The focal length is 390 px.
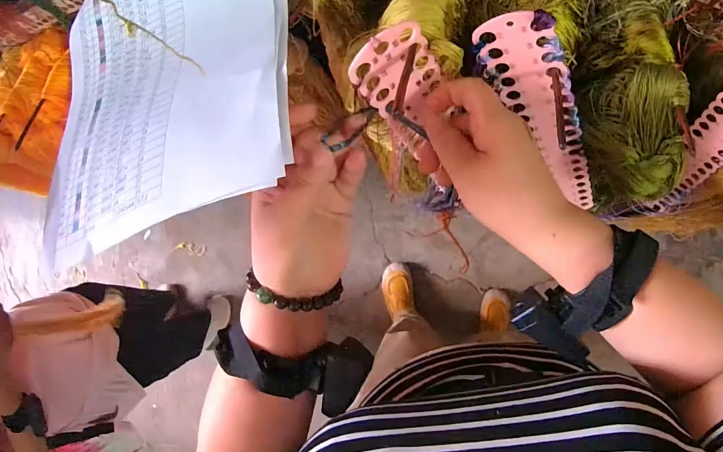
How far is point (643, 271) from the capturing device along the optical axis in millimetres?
207

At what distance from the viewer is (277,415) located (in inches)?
11.14

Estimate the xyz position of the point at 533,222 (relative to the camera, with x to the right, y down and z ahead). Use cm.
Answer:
(10.9, -0.2, 23.2)

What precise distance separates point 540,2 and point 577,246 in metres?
0.198

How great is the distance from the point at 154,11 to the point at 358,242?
42.12 inches

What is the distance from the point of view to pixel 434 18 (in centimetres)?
24.3

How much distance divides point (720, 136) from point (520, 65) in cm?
24.1

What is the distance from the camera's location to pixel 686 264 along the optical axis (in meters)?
1.167

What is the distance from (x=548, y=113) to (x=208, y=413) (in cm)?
39.4

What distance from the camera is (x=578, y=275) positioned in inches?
9.04

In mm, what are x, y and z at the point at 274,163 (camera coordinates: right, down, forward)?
(-45, -31, 193)

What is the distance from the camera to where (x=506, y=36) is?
0.761 ft

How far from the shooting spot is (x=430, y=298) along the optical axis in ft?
4.221

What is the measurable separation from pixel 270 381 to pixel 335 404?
6.1 cm

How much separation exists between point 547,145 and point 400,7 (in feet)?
0.624

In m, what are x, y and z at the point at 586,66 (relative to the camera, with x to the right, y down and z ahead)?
(0.195, -0.145, 0.285)

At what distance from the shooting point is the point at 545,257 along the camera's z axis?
23.7 centimetres

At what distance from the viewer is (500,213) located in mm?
241
